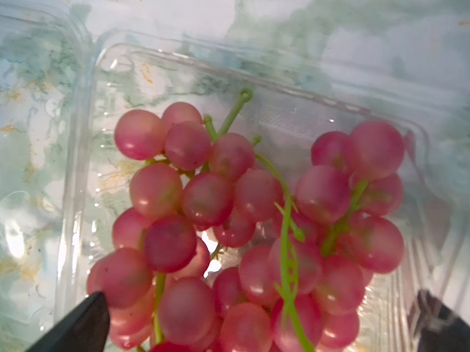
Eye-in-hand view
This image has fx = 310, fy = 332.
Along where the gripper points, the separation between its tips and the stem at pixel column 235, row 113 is 0.077 m.
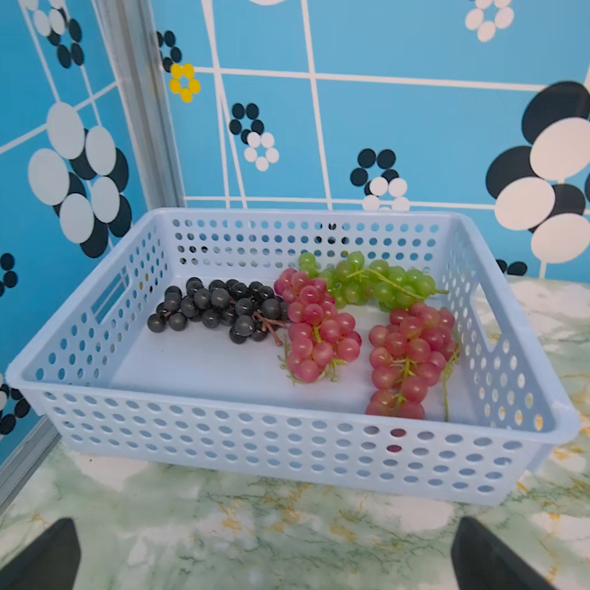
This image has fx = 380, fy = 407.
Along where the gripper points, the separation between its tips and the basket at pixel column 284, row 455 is 0.123 m.
